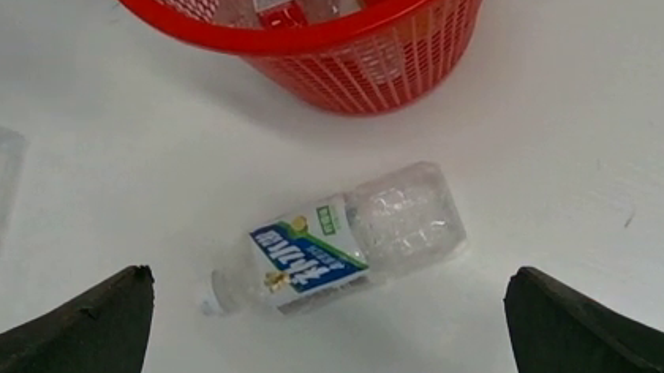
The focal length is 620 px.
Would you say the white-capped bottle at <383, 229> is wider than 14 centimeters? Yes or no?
no
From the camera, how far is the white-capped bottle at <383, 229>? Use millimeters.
Looks like 410 millimeters.
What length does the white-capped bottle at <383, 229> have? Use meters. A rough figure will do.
I make the white-capped bottle at <383, 229> about 0.19 meters.
